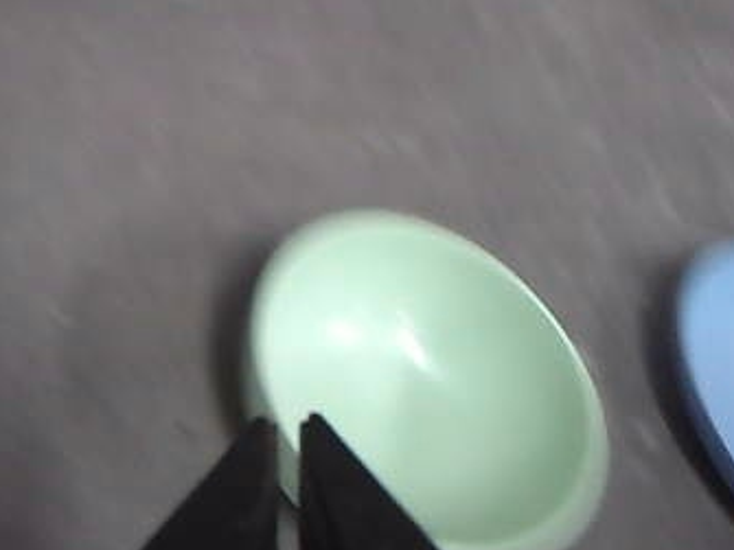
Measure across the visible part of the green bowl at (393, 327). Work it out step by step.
Actual size ≈ 13.6 cm
Edges: (253, 319), (606, 457)
Size in the image = √((606 - 253)² + (457 - 319)²) = 379 px
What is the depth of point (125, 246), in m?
0.399
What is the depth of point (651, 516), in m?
0.422
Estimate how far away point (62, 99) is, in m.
0.435
